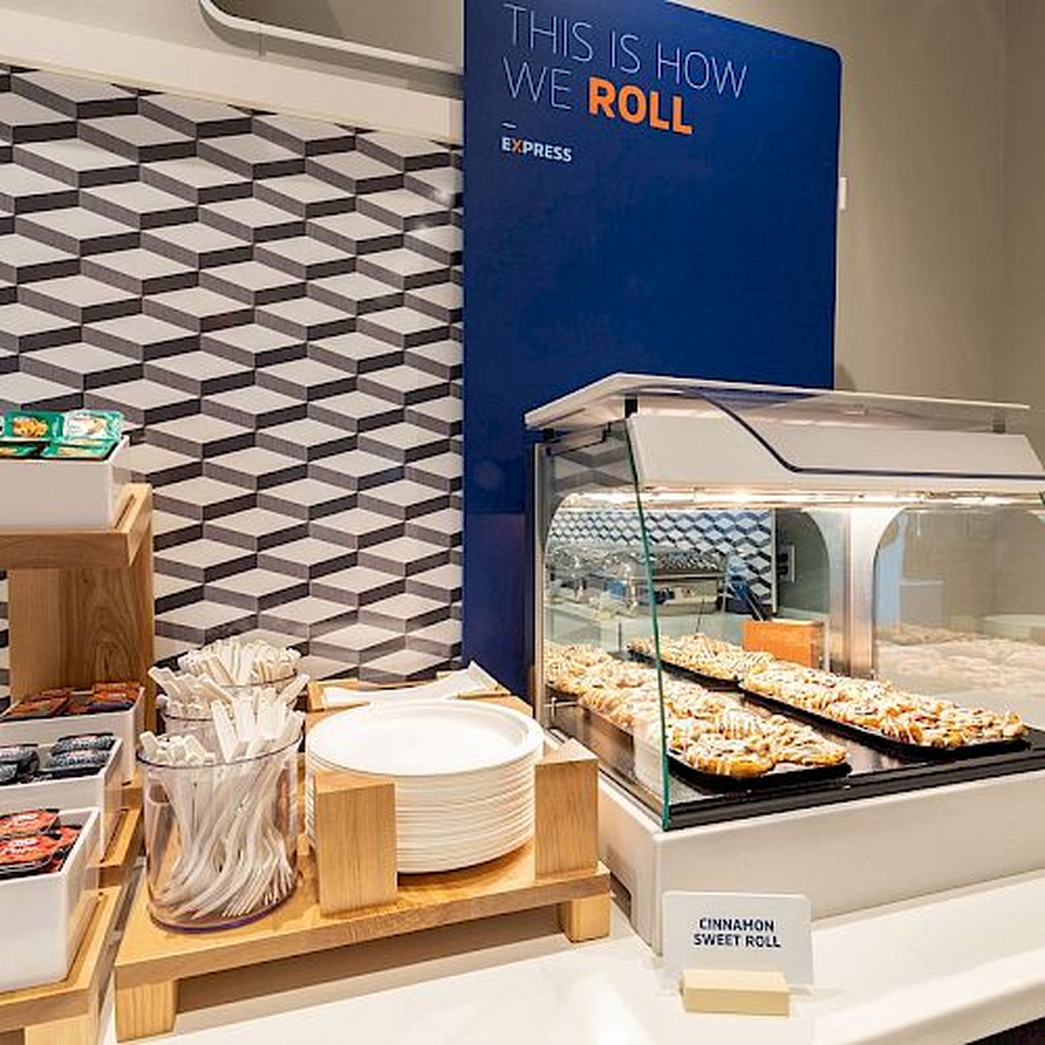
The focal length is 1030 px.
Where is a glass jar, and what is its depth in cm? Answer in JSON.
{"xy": [220, 839], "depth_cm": 81.8}
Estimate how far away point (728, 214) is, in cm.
149.5
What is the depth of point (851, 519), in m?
1.288
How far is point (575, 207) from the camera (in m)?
1.395
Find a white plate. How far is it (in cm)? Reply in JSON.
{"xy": [425, 738], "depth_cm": 101.0}
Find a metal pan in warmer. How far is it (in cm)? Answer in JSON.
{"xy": [887, 740], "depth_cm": 107.3}
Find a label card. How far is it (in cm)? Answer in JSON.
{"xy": [738, 933], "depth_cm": 84.5}
